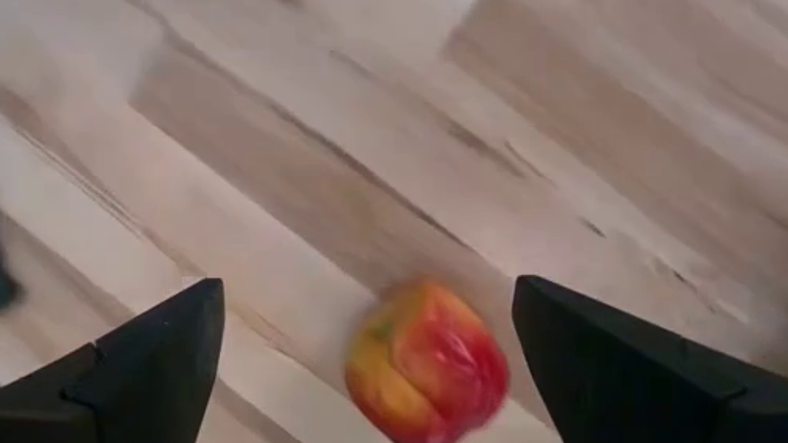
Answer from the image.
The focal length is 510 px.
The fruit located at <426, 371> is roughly 0.06 metres across.
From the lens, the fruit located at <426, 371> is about 0.18 metres away.
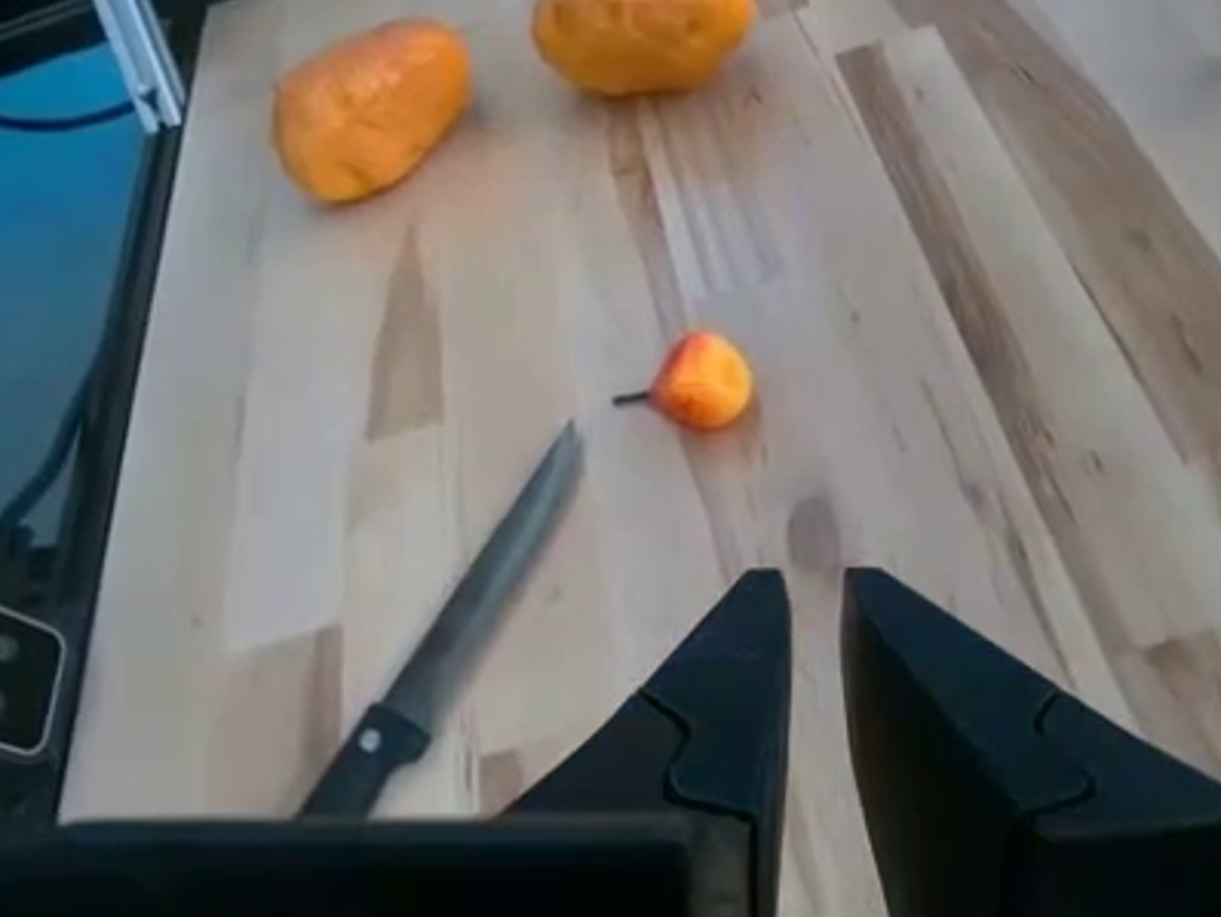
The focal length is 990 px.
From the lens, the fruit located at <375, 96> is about 0.41 metres away.
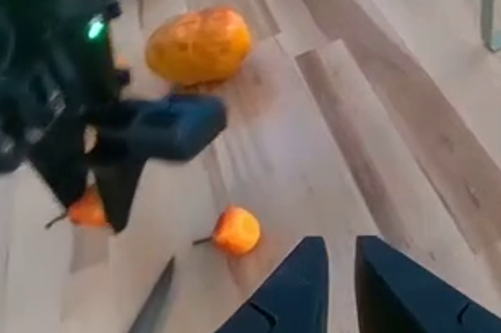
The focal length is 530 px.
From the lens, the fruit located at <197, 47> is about 0.43 metres away.
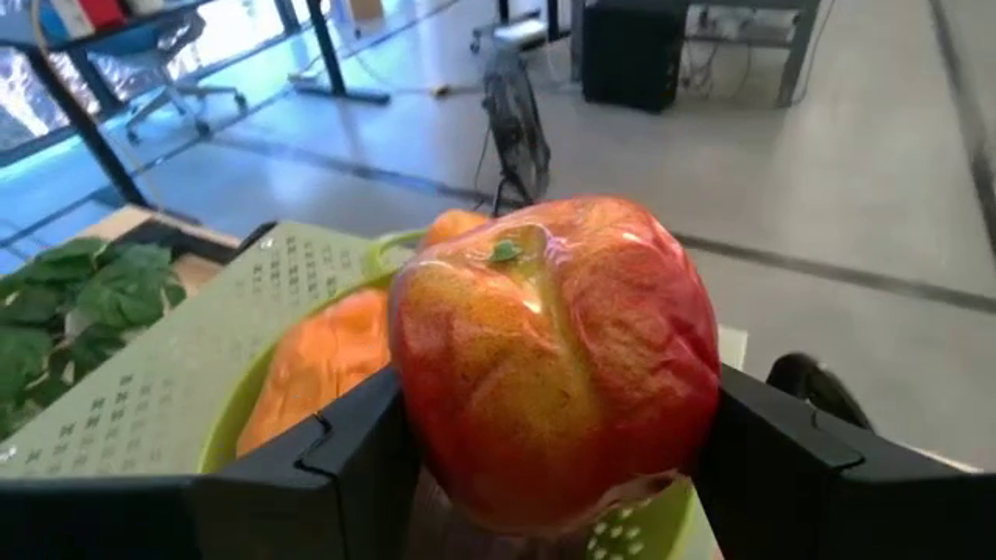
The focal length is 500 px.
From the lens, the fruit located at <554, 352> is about 0.08 metres away.
